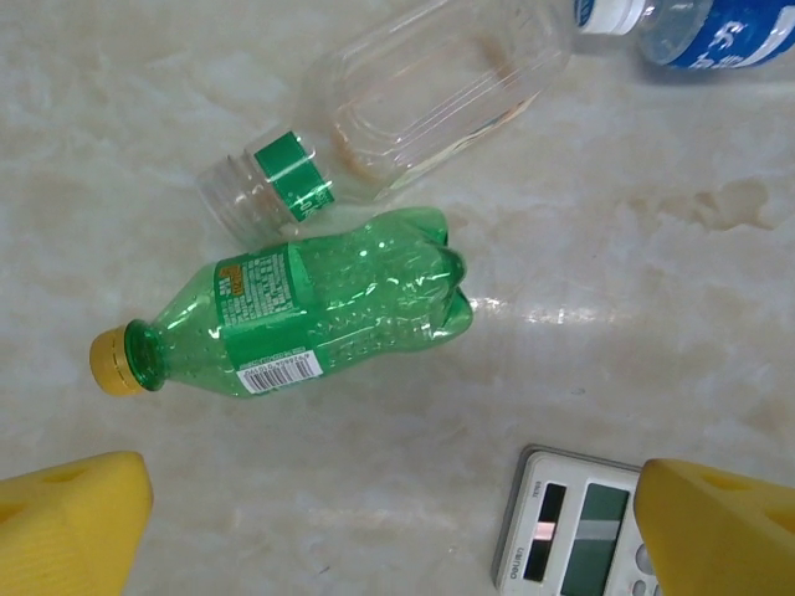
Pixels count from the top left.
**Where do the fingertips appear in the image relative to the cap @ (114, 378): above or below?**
below

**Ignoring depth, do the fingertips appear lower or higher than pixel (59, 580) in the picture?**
higher

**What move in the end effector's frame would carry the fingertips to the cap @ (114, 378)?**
left 4.6 inches / down 1.8 inches / forward 3.8 inches

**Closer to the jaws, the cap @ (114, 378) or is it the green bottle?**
green bottle

